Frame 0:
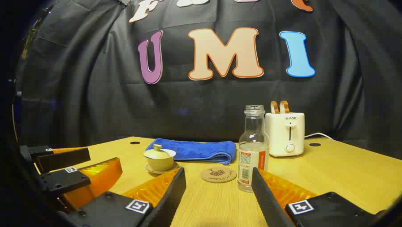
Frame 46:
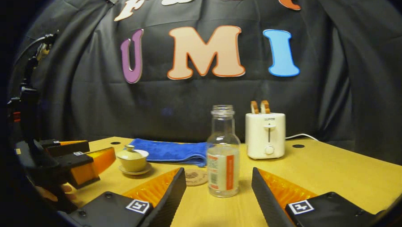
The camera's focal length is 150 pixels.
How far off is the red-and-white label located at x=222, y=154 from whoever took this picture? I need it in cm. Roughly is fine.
23cm
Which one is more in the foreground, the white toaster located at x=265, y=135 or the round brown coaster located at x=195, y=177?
the round brown coaster
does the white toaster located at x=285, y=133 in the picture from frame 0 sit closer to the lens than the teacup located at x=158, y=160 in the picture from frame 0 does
no
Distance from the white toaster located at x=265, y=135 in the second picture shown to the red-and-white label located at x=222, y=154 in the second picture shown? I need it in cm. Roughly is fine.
24cm
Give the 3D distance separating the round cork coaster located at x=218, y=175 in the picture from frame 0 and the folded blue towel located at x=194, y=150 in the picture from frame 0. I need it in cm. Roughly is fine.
17cm
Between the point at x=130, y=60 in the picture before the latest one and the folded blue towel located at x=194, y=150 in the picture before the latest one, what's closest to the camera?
the folded blue towel located at x=194, y=150 in the picture before the latest one
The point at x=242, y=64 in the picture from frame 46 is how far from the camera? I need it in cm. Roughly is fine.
61cm
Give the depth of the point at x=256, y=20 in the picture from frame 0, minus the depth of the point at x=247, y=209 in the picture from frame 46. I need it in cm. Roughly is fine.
40cm
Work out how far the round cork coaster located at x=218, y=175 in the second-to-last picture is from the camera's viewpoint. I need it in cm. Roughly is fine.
34cm
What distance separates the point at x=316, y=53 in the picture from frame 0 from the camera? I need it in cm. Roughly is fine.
51cm
